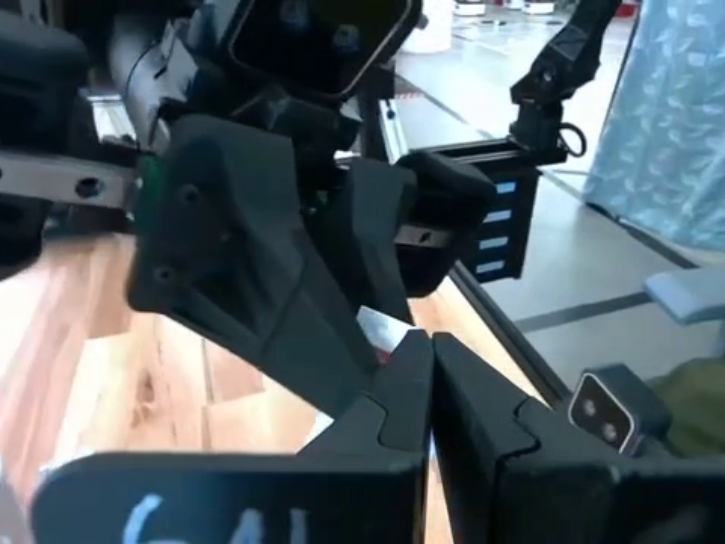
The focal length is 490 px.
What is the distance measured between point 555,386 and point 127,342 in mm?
336

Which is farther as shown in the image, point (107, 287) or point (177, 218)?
point (107, 287)

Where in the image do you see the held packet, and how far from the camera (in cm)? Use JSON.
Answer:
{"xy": [382, 339], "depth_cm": 12.0}

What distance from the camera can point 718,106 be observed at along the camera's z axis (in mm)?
1809

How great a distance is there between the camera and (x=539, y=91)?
0.625 meters

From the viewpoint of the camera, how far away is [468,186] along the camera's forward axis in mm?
187

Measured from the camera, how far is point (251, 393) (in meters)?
0.352

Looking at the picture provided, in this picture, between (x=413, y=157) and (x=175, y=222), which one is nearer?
(x=175, y=222)

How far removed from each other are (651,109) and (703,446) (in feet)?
6.391

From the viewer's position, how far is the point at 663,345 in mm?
1554

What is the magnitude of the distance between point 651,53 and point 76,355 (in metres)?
2.332

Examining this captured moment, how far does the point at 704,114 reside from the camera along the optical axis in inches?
73.06

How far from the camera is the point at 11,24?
0.105 meters

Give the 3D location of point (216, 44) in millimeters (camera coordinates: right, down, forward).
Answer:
(-42, -66, 145)

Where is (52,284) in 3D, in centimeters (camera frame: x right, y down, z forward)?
(-29.5, 1.2, 48.1)

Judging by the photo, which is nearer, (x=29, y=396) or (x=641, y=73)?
(x=29, y=396)

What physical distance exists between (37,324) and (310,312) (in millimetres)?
414

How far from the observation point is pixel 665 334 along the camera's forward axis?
1.597 m
